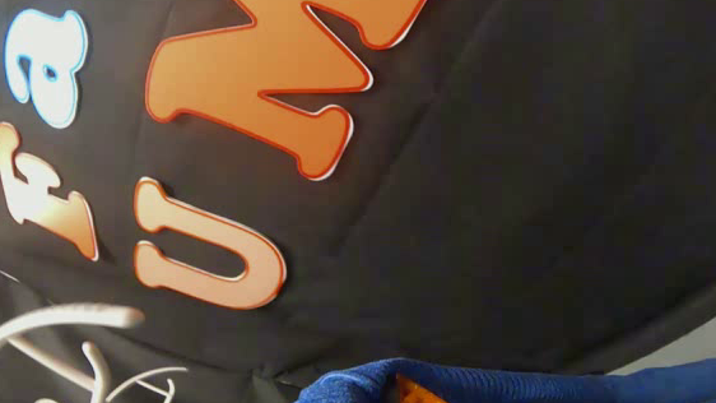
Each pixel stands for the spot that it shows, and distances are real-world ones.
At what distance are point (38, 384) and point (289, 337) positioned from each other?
2.381ft

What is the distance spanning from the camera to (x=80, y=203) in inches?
25.71

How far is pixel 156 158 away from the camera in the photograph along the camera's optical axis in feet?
1.975

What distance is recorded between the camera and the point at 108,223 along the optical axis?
0.680m

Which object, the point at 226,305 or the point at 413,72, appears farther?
the point at 226,305

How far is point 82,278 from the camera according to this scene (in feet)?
2.531

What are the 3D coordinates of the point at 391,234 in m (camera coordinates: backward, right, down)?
(-0.661, 0.055, 0.060)

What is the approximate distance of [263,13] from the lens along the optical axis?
18.65 inches

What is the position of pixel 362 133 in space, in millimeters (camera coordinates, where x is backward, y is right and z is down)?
(-563, 6, -108)

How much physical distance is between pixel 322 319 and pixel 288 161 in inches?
15.44

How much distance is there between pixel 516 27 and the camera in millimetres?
461

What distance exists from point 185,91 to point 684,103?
77.2 cm

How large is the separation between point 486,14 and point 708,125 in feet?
1.480

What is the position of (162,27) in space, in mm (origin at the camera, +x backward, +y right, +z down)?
(-491, -281, -283)

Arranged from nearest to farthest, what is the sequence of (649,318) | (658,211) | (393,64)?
(393,64) → (658,211) → (649,318)

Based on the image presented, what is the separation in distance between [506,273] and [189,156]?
1.934ft

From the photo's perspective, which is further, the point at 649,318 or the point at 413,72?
the point at 649,318

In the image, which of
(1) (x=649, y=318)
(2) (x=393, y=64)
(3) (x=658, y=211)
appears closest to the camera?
(2) (x=393, y=64)

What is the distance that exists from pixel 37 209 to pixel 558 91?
993mm

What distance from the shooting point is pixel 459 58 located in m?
0.494

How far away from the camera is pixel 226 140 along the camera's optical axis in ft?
1.893

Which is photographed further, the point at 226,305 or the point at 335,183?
the point at 226,305

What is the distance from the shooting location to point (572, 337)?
813mm
